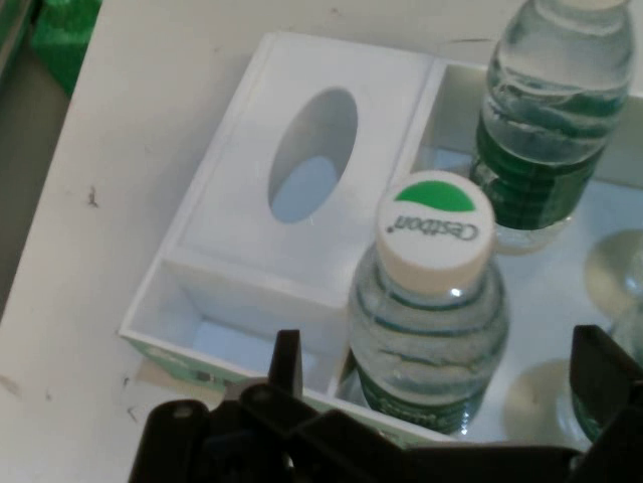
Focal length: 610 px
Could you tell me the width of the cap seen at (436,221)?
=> 0.031 meters
